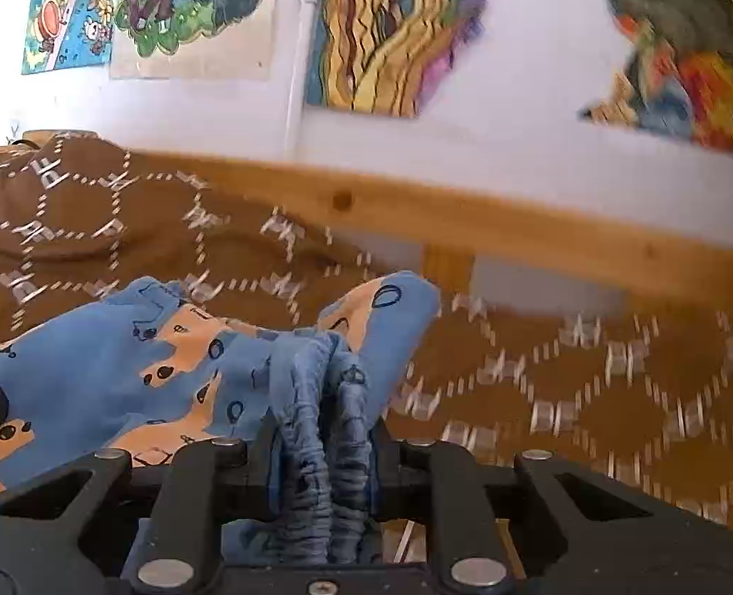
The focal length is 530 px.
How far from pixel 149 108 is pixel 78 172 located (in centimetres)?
23.9

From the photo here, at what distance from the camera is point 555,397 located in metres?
0.380

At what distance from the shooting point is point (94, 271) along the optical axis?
0.404 meters

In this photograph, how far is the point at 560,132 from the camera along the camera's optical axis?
49.2 centimetres

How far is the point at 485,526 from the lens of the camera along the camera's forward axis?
2.70 inches

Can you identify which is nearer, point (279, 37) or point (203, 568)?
point (203, 568)

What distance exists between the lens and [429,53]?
1.691 feet

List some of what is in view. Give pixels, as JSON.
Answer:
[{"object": "pants", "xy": [89, 370]}, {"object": "gathered elastic waistband", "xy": [324, 413]}]

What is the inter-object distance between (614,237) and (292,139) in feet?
1.197

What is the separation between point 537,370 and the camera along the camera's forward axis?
40.4 centimetres

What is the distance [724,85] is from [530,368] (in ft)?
1.168

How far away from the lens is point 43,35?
0.696 metres

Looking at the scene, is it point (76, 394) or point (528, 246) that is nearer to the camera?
point (76, 394)

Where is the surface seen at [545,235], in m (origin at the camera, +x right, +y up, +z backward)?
(0.161, 0.055, -0.457)

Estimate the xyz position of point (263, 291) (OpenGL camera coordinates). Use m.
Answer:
(-0.087, 0.005, -0.446)

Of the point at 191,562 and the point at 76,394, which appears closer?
the point at 191,562

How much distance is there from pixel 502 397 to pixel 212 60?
0.518m

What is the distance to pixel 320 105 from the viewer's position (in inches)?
22.40
